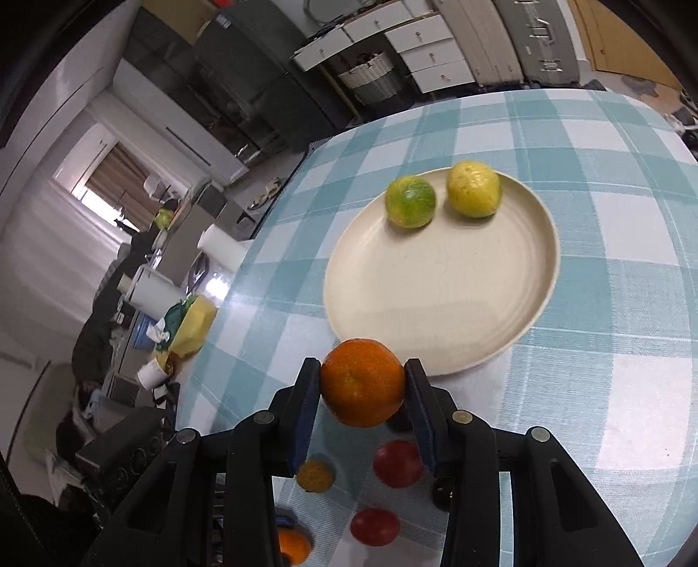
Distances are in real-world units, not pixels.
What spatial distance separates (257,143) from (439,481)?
295.5 centimetres

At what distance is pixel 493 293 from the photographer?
0.178 meters

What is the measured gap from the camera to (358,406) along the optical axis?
0.107m

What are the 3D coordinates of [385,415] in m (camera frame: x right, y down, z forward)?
(0.011, 0.051, 0.112)

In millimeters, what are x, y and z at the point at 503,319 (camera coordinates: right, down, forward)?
(97, 12, 165)

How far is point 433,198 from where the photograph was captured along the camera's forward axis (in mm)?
218

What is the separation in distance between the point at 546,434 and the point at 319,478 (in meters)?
0.158

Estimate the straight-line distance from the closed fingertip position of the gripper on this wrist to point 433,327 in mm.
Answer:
84

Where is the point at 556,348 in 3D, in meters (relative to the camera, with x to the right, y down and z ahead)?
(0.126, 0.030, 0.139)

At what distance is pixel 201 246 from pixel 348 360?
63.0cm

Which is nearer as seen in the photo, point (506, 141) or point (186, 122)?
point (506, 141)

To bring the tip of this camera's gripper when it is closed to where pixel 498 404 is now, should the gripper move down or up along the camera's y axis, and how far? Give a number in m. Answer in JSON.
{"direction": "down", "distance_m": 0.028}

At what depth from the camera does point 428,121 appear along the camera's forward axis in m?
0.355

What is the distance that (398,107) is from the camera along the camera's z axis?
1439 mm

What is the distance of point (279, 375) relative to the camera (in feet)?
0.849

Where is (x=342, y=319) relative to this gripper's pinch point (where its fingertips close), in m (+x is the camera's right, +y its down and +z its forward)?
(-0.017, -0.022, 0.098)

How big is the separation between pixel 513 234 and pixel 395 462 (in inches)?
7.38

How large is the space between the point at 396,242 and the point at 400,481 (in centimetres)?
20.3

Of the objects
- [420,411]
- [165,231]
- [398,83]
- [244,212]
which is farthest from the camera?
[244,212]

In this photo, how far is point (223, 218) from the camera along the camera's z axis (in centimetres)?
149.4

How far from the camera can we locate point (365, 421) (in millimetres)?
110

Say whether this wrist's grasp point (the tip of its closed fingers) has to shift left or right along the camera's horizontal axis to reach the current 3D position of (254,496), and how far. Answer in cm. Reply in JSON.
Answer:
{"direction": "left", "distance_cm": 2.7}

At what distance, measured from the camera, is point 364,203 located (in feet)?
1.066

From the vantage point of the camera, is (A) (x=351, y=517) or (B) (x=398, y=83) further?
(B) (x=398, y=83)

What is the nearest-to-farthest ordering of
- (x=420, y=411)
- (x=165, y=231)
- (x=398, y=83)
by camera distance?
(x=420, y=411), (x=165, y=231), (x=398, y=83)

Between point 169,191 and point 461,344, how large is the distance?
412.2 centimetres
